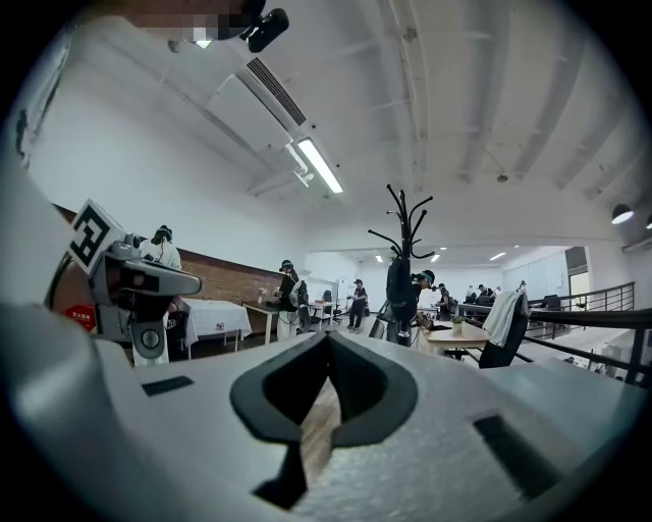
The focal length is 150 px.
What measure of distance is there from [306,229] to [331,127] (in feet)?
8.810

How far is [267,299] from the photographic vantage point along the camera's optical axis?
310.7 cm

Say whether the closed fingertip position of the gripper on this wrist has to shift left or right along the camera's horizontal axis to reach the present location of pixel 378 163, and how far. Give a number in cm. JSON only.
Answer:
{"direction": "right", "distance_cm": 97.1}

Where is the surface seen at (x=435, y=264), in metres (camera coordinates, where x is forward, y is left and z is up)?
(5.299, -4.258, -0.273)

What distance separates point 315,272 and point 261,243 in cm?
203.1

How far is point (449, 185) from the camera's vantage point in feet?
8.798

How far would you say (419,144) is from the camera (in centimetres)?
187.5

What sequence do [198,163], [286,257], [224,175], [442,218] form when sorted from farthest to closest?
[286,257] → [442,218] → [224,175] → [198,163]

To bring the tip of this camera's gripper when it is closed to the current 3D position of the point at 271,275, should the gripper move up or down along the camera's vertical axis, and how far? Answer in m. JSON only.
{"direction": "down", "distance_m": 0.353}

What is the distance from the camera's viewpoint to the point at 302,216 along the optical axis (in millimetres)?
4087

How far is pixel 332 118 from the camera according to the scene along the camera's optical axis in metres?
1.763

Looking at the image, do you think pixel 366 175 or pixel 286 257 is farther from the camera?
pixel 286 257

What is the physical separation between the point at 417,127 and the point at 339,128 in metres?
1.142

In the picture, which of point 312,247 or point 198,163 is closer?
point 198,163

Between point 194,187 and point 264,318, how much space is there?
278.2cm

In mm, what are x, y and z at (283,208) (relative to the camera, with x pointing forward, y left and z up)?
(3506, 1030, 1174)

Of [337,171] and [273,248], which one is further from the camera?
[273,248]

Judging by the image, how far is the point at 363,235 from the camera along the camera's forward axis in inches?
138.91

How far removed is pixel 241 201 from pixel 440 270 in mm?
6733

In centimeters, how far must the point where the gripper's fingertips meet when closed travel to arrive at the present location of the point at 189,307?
219.2

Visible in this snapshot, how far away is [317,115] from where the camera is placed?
1723 millimetres

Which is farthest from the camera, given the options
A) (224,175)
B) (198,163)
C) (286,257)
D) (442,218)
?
(286,257)

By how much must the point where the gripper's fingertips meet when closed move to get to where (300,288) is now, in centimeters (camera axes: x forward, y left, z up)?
(235.4, 43.1, -44.4)

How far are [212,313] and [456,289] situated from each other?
716.0 cm

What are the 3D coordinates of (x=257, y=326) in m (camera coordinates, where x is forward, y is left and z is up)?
(2.872, 1.442, -1.433)

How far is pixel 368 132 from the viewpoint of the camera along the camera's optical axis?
1.930m

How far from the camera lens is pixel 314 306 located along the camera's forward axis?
4.112m
